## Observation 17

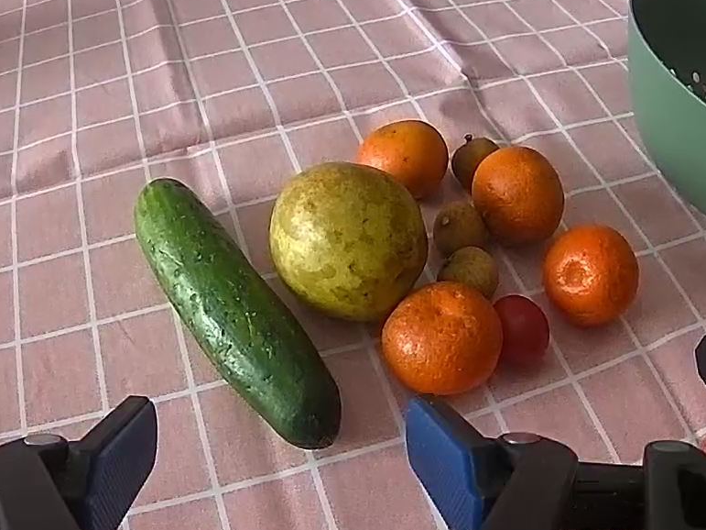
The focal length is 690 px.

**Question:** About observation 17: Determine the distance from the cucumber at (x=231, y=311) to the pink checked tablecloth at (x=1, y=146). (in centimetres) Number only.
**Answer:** 22.2

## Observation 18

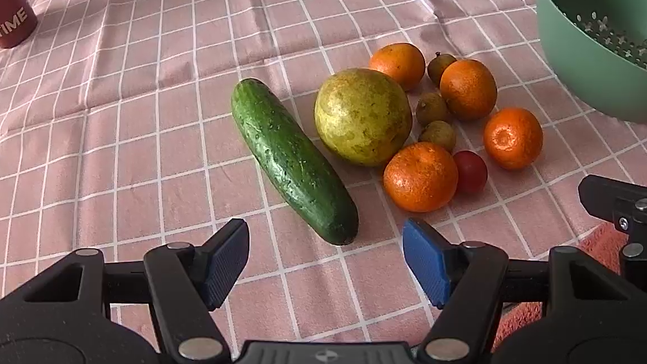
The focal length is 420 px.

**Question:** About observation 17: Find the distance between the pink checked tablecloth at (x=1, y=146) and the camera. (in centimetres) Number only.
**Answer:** 40.2

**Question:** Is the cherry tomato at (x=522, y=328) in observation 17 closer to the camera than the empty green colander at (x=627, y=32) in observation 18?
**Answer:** yes

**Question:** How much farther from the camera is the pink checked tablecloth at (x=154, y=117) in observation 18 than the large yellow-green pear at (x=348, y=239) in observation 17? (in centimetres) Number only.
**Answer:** 8.5

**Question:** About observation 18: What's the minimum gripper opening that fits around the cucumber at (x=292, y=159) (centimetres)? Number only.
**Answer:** 3.8

